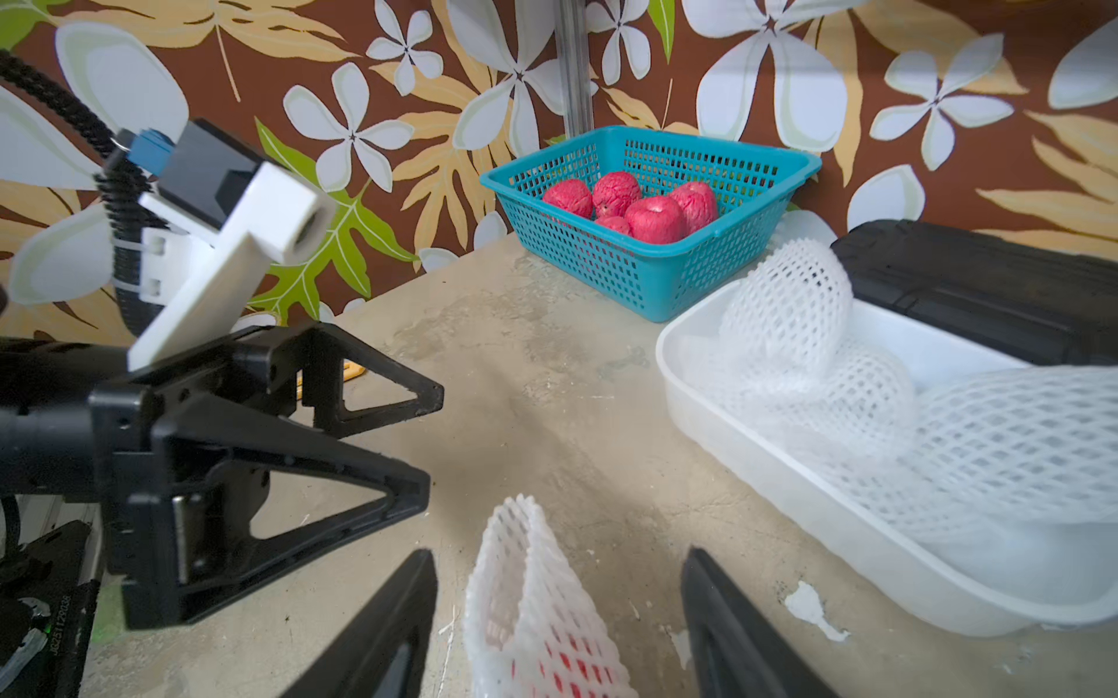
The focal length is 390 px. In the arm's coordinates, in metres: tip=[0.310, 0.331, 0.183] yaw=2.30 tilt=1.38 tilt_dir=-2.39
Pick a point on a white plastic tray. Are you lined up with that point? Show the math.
White plastic tray: at (917, 580)
Where the gripper would land if lowered vertically: below the image
Error right in the image ≈ 0.156 m
Error up in the image ≈ 0.040 m
Image right, in the arm's axes = (cos(yaw), sin(yaw)) = (cos(2.30), sin(2.30)) = (-0.666, 0.746)
Image up, in the arm's axes = (-sin(yaw), cos(yaw)) = (-0.746, -0.666)
Move = error right * image right + error up * image up = 0.156 * (-0.666, 0.746) + 0.040 * (-0.746, -0.666) = (-0.134, 0.090) m
New position = tip + move = (0.310, 0.331) + (-0.134, 0.090) = (0.176, 0.421) m
Length of the move = sqrt((-0.134)^2 + 0.090^2) = 0.161 m
Lined up (within 0.02 m)? 0.161 >= 0.02, so no
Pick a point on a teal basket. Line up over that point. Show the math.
Teal basket: at (654, 277)
Where the gripper would land if lowered vertically: below the image
Error right in the image ≈ 0.078 m
Error up in the image ≈ 0.283 m
Image right, in the arm's axes = (cos(yaw), sin(yaw)) = (cos(2.30), sin(2.30)) = (-0.666, 0.746)
Image up, in the arm's axes = (-sin(yaw), cos(yaw)) = (-0.746, -0.666)
Move = error right * image right + error up * image up = 0.078 * (-0.666, 0.746) + 0.283 * (-0.746, -0.666) = (-0.263, -0.130) m
New position = tip + move = (0.310, 0.331) + (-0.263, -0.130) = (0.047, 0.201) m
Length of the move = sqrt((-0.263)^2 + (-0.130)^2) = 0.293 m
Lined up before moving (within 0.02 m)? 0.293 >= 0.02, so no
